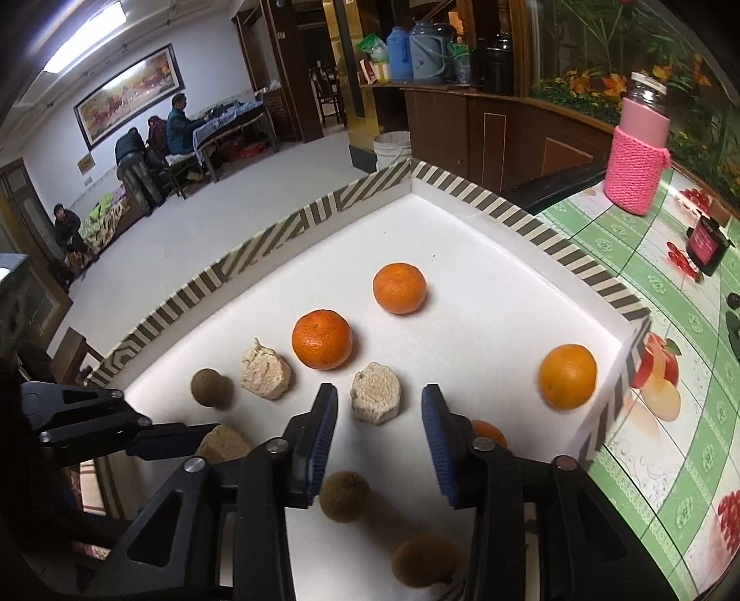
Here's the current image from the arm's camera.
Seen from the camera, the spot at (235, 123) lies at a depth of 2.372 m.
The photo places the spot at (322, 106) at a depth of 3.314 m.
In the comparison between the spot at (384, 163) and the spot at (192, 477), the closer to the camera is the spot at (192, 477).
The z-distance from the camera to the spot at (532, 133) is 0.912 m.
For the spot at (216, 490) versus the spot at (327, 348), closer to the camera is the spot at (216, 490).
